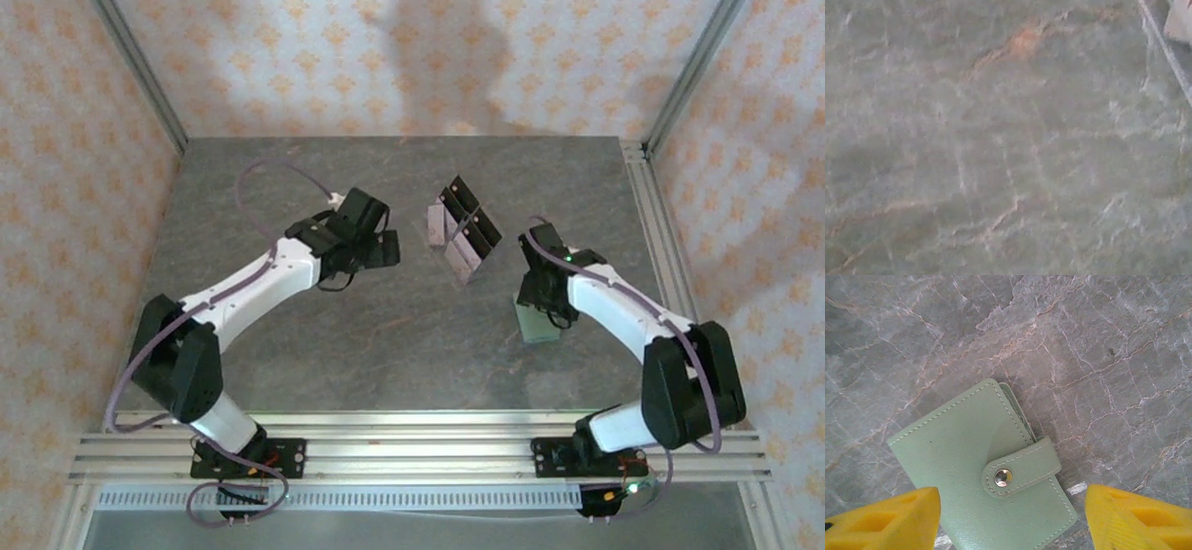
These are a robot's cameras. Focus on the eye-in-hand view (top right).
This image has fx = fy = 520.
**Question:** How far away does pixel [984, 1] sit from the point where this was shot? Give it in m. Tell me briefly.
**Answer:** The distance between the lens and pixel [984, 1] is 0.240 metres.

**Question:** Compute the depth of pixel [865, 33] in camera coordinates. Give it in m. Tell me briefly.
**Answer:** Seen from the camera, pixel [865, 33] lies at a depth of 0.223 metres.

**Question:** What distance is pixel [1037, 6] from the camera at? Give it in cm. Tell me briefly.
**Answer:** Looking through the camera, pixel [1037, 6] is about 24.8 centimetres away.

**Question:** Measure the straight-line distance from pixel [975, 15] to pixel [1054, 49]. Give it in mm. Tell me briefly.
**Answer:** The real-world distance between pixel [975, 15] and pixel [1054, 49] is approximately 41 millimetres.

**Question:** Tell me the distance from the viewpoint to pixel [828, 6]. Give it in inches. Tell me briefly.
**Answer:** The distance from the camera to pixel [828, 6] is 8.6 inches.

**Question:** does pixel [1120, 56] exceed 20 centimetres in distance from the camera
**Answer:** yes

